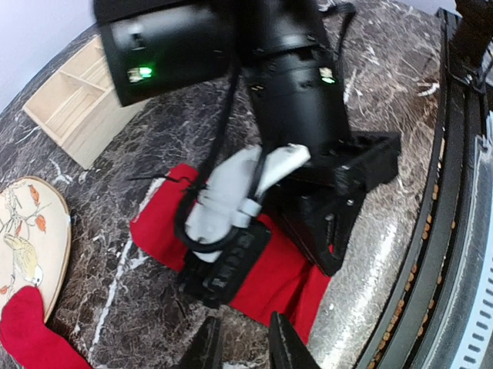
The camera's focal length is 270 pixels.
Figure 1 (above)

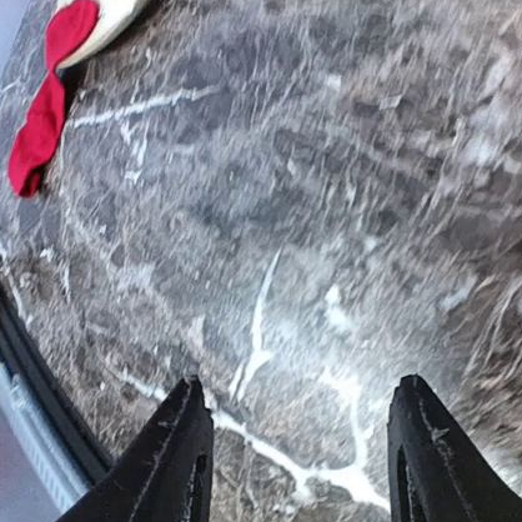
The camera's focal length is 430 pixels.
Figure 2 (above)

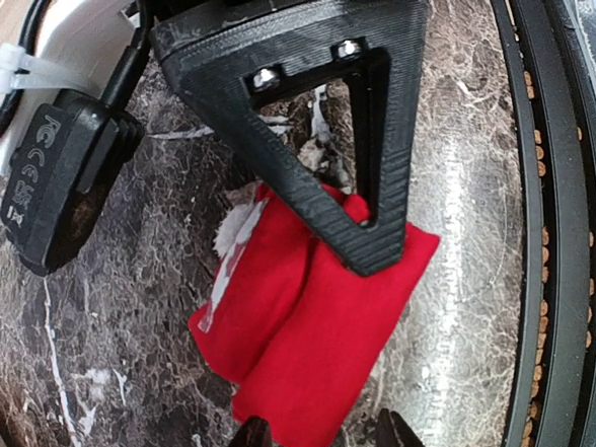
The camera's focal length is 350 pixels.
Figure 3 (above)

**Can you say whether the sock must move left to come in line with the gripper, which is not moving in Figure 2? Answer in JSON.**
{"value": false}

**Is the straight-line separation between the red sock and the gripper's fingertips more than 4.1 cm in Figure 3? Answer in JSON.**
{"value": false}

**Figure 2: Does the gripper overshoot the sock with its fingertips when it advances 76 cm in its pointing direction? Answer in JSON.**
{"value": true}

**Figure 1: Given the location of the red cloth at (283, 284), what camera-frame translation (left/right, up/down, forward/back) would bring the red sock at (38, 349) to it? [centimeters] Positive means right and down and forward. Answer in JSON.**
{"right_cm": 22.4, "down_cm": -7.8, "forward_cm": 3.1}

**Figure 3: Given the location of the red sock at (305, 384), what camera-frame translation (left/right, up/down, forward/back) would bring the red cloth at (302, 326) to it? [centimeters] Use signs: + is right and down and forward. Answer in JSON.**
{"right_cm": 0.1, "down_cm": 1.9, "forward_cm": -0.3}

